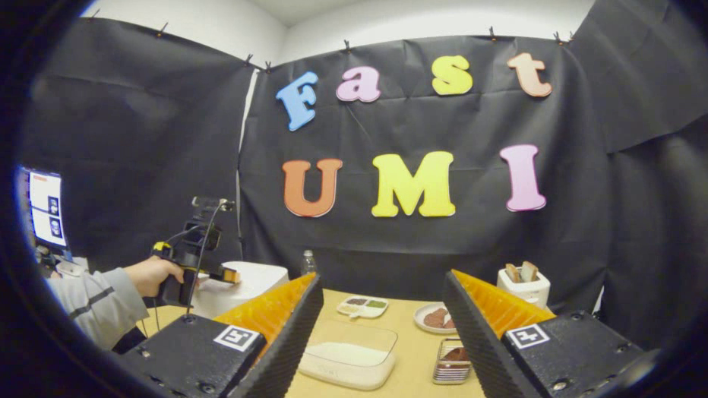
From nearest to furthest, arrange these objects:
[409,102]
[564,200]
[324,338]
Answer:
[324,338]
[564,200]
[409,102]

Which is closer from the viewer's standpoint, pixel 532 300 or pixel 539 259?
pixel 532 300

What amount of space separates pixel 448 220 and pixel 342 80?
96.7 centimetres

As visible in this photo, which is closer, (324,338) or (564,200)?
(324,338)

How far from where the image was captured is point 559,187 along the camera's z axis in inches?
28.07

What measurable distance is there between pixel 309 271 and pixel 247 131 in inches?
37.11

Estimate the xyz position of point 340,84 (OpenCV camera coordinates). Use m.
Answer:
(-0.084, -0.683, 1.152)

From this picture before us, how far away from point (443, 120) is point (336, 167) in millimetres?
548

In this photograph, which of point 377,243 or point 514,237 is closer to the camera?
point 514,237

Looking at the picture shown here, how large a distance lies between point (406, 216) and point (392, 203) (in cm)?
8.8

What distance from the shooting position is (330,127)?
1150mm

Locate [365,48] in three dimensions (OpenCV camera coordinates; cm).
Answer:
(4.3, -97.1, 113.9)

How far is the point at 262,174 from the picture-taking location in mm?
1201

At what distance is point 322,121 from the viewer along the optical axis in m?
1.161

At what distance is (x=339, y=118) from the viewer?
114.5cm

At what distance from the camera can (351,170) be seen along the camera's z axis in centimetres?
110.6

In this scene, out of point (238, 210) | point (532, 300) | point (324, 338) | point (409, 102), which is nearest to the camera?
point (532, 300)

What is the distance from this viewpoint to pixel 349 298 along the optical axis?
853 millimetres

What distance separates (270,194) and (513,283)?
112.2 centimetres

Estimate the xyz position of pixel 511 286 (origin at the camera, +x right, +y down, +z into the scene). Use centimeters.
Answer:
(39.8, 27.2, 49.2)

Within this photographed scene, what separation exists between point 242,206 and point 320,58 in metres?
1.058

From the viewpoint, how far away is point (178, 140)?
107.7 cm

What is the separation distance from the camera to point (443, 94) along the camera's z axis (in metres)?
0.973
